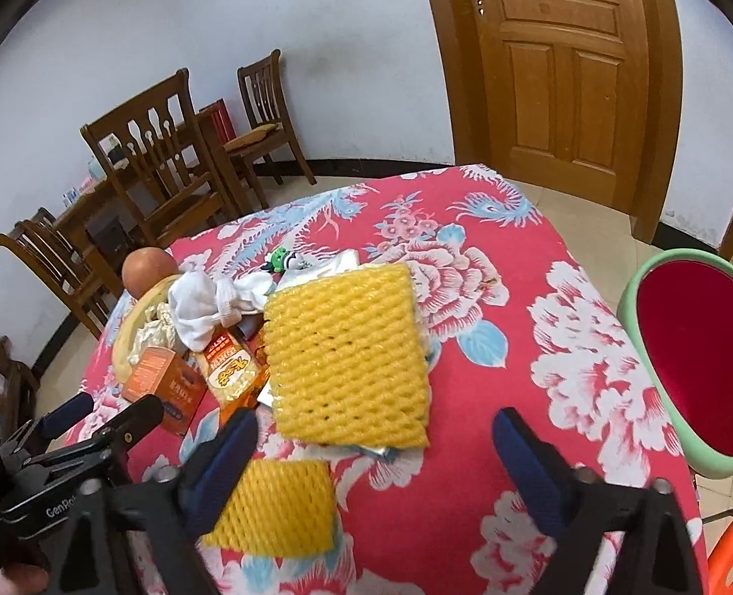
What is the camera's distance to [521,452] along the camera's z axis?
0.08 m

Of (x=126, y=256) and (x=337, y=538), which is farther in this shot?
(x=126, y=256)

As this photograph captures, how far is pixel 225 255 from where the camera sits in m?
0.35

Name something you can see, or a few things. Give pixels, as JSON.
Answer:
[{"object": "large foam net", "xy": [348, 353]}, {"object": "smaller foam net", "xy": [277, 510]}]

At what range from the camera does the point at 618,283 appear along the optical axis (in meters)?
0.83

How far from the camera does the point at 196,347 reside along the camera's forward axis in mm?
208

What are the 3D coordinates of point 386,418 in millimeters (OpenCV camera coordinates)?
(9, 55, 133)

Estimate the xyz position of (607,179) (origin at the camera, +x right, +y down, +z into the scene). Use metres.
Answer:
(1.108, -0.584, 1.047)

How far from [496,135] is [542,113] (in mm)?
279

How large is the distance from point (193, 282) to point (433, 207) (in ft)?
0.81

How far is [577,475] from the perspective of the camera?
2.28 inches

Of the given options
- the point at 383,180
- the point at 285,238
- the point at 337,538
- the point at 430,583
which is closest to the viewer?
the point at 430,583

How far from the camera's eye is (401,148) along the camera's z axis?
58.20 inches

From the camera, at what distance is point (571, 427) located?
5.36 inches

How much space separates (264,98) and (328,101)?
421 millimetres

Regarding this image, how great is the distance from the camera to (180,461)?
0.17 meters

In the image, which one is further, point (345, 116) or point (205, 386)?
point (345, 116)

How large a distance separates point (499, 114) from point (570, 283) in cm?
141.5
